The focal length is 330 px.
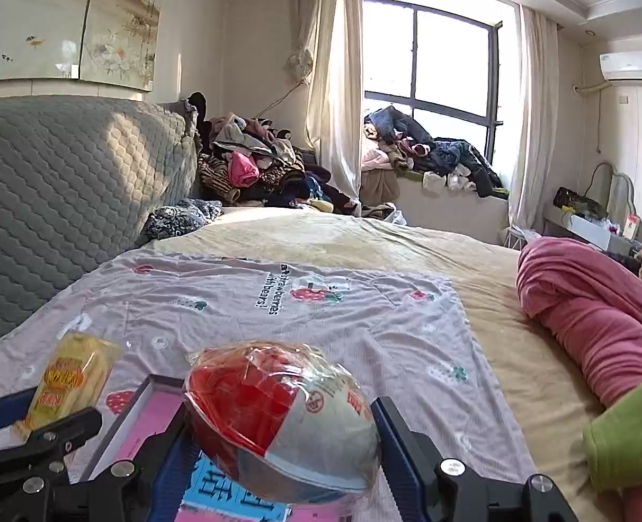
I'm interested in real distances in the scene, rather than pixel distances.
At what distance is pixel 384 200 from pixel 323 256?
1788mm

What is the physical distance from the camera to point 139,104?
1.265 metres

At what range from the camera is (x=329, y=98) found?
7.563 ft

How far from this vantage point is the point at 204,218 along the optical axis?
1.315 metres

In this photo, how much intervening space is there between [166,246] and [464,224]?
247.9 centimetres

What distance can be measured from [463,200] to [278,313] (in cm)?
250.7

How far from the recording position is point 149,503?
5.0cm

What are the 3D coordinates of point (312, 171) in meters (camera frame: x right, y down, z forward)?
(-0.048, -0.622, 2.211)

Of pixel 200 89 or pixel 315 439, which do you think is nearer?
pixel 315 439

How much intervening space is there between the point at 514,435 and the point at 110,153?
4.481 feet

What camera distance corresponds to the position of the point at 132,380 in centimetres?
42.7

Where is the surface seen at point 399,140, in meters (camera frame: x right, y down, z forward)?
(0.694, -1.076, 2.687)

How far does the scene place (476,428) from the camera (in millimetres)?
403

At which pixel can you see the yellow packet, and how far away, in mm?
(72, 378), 138 mm

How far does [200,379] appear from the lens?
88 millimetres

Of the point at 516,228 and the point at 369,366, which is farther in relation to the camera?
the point at 516,228

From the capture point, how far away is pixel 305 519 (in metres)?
0.265

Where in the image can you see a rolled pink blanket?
(594,319)

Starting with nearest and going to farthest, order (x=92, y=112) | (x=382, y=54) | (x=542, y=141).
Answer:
(x=92, y=112) → (x=542, y=141) → (x=382, y=54)
